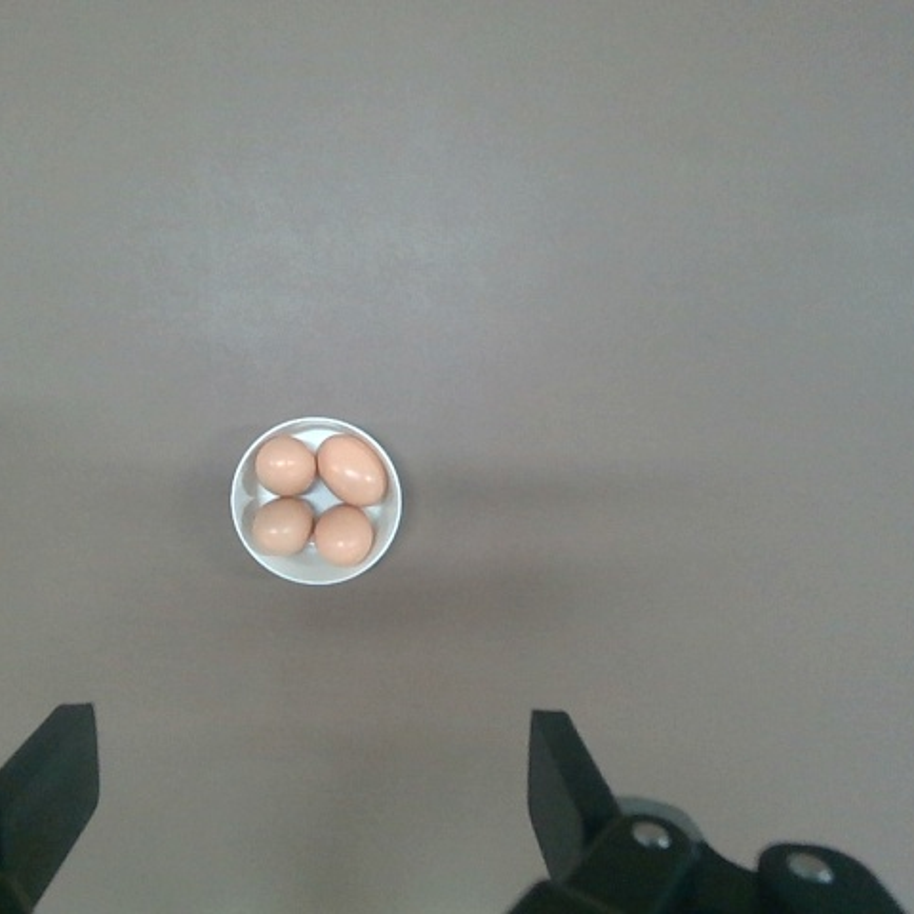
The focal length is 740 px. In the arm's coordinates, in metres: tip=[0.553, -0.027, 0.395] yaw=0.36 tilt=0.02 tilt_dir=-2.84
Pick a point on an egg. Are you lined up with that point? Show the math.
Egg: pixel (353, 475)
Spot straight below the gripper: (358, 487)
Gap right in the image ~ -0.003 m
Gap up in the image ~ 0.009 m
Image right, in the arm's axes = (cos(yaw), sin(yaw)) = (cos(0.36), sin(0.36)) = (0.936, 0.352)
Image up, in the arm's axes = (-sin(yaw), cos(yaw)) = (-0.352, 0.936)
Move = gap right * image right + gap up * image up = -0.003 * (0.936, 0.352) + 0.009 * (-0.352, 0.936) = (-0.006, 0.007) m
New position = tip + move = (0.553, -0.027) + (-0.006, 0.007) = (0.547, -0.020) m
Length of the move = sqrt((-0.006)**2 + 0.007**2) = 0.009 m
Lined up (within 0.02 m)? 0.009 < 0.02, so yes
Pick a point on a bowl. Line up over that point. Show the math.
Bowl: pixel (307, 566)
Spot straight below the gripper: (358, 487)
Gap right in the image ~ -0.038 m
Gap up in the image ~ -0.058 m
Image right, in the arm's axes = (cos(yaw), sin(yaw)) = (cos(0.36), sin(0.36)) = (0.936, 0.352)
Image up, in the arm's axes = (-sin(yaw), cos(yaw)) = (-0.352, 0.936)
Move = gap right * image right + gap up * image up = -0.038 * (0.936, 0.352) + (-0.058) * (-0.352, 0.936) = (-0.015, -0.068) m
New position = tip + move = (0.553, -0.027) + (-0.015, -0.068) = (0.538, -0.095) m
Length of the move = sqrt((-0.015)**2 + (-0.068)**2) = 0.070 m
Lined up already (within 0.02 m)? 0.070 >= 0.02, so no
